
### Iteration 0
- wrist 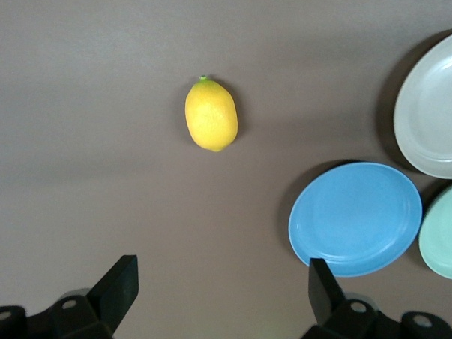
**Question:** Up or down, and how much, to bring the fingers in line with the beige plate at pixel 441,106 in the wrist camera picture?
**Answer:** up: 11.6 centimetres

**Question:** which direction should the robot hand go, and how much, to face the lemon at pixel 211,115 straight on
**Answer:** left: 2.5 centimetres and up: 10.0 centimetres


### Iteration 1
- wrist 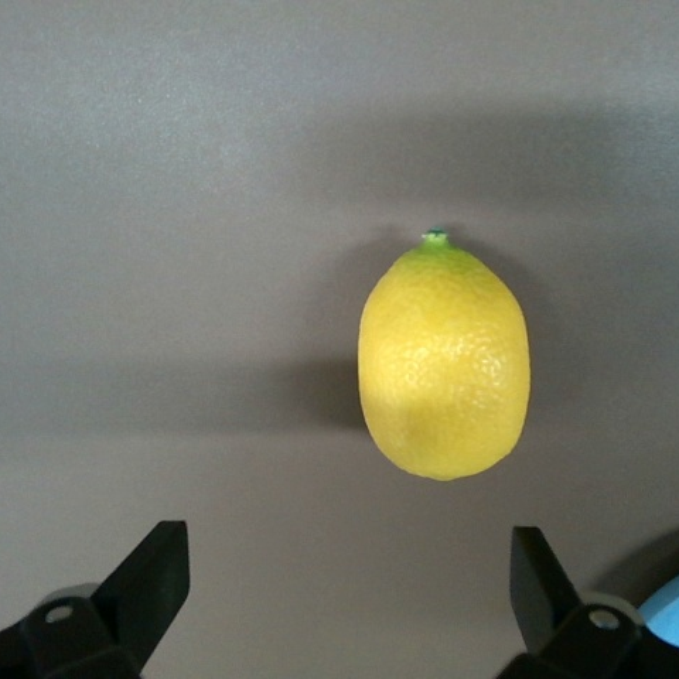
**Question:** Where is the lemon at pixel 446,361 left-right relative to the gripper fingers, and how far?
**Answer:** right: 3.0 centimetres

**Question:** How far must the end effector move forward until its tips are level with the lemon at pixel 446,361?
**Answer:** ~1.7 centimetres


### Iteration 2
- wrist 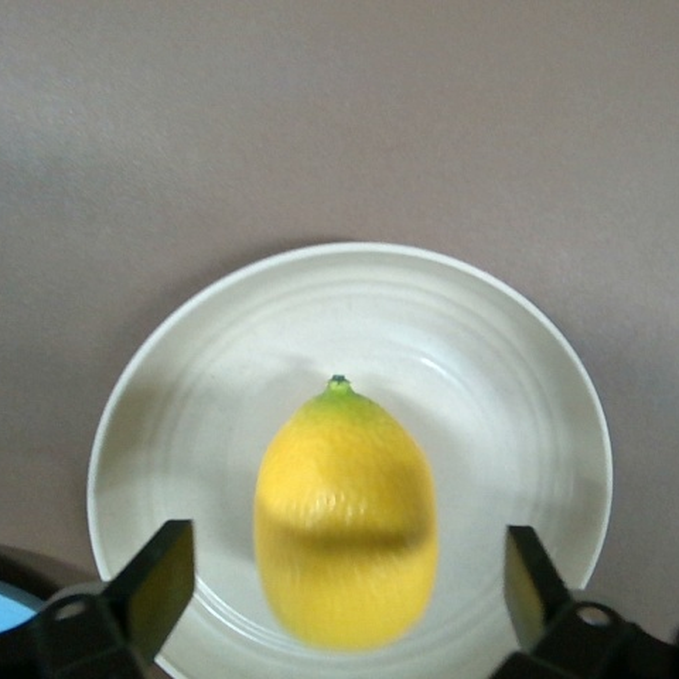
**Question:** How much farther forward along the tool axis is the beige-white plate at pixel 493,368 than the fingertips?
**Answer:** ~5.5 centimetres

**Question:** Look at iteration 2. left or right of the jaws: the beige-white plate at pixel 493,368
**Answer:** right

